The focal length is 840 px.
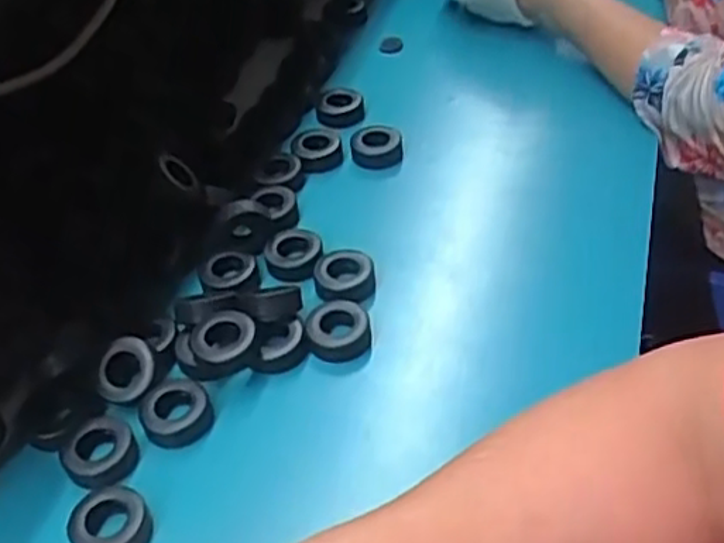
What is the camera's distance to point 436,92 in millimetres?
711

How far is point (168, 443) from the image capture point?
1.498ft

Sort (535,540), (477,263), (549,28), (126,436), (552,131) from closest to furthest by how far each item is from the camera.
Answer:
(535,540)
(126,436)
(477,263)
(552,131)
(549,28)

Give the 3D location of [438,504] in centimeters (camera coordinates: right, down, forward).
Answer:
(3.1, 9.4, 33.9)

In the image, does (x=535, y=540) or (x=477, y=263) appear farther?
(x=477, y=263)

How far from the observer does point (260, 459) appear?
46.4 cm

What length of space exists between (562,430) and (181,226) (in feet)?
1.066

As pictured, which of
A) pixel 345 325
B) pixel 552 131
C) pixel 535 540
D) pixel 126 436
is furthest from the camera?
pixel 552 131

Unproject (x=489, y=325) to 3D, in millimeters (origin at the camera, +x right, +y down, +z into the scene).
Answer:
(81, 34, 538)

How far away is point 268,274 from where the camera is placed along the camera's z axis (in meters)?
0.552

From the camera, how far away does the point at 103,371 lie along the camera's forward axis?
0.482 meters

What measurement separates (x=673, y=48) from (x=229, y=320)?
0.381 m

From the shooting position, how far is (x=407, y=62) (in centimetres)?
78.3

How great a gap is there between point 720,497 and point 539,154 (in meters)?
0.354

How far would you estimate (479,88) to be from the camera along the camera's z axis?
728 mm

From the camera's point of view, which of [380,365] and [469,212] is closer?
[380,365]

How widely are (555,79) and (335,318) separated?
0.347m

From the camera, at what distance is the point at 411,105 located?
0.689 m

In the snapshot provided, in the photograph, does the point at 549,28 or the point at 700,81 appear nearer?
the point at 700,81

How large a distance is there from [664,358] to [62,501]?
336mm

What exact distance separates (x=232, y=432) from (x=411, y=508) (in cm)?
15.2

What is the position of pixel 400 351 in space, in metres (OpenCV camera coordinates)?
(0.023, 0.048, 0.500)

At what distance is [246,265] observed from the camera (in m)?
0.557
